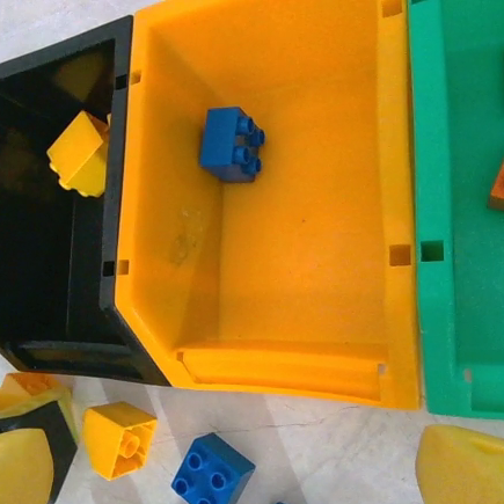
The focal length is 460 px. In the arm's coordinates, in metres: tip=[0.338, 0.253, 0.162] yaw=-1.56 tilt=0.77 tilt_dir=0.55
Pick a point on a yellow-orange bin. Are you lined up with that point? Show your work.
Yellow-orange bin: pixel (300, 255)
Where the gripper would land, going straight down: (352, 403)
Gap right in the picture ≈ -0.028 m
Gap up in the picture ≈ 0.073 m
Picture right, in the arm's axes = (cos(yaw), sin(yaw)) = (cos(-1.56), sin(-1.56)) = (0.011, -1.000)
Picture up, in the arm's axes = (-sin(yaw), cos(yaw)) = (1.000, 0.011)
Move = gap right · picture right + gap up · picture up = -0.028 · (0.011, -1.000) + 0.073 · (1.000, 0.011) = (0.073, 0.029) m
New position = tip + move = (0.338, 0.253) + (0.073, 0.029) = (0.411, 0.282) m
Distance to move = √(0.073² + 0.029²) = 0.079 m
Lined up (within 0.02 m)? 0.079 ≥ 0.02, so no
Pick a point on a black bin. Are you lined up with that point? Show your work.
Black bin: pixel (34, 232)
Where the gripper would land, going straight down: (352, 403)
Gap right in the picture ≈ -0.197 m
Gap up in the picture ≈ 0.103 m
Picture right, in the arm's axes = (cos(yaw), sin(yaw)) = (cos(-1.56), sin(-1.56)) = (0.011, -1.000)
Picture up, in the arm's axes = (-sin(yaw), cos(yaw)) = (1.000, 0.011)
Move = gap right · picture right + gap up · picture up = -0.197 · (0.011, -1.000) + 0.103 · (1.000, 0.011) = (0.101, 0.198) m
New position = tip + move = (0.338, 0.253) + (0.101, 0.198) = (0.439, 0.451) m
Distance to move = √(0.101² + 0.198²) = 0.222 m
Lined up (within 0.02 m)? 0.222 ≥ 0.02, so no
